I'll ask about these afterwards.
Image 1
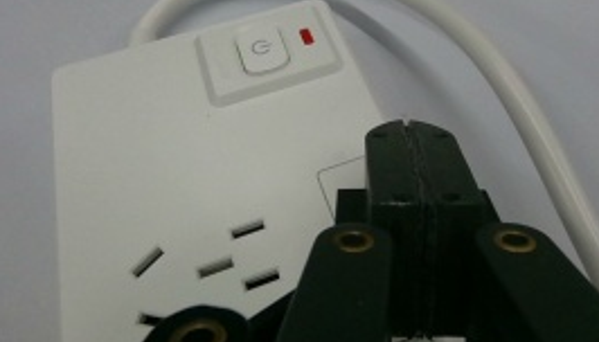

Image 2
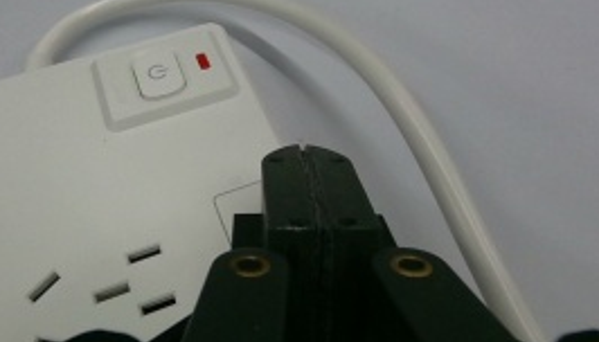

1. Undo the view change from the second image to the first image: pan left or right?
Right.
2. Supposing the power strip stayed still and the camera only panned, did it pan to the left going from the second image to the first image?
Yes.
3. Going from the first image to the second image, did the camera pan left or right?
Right.
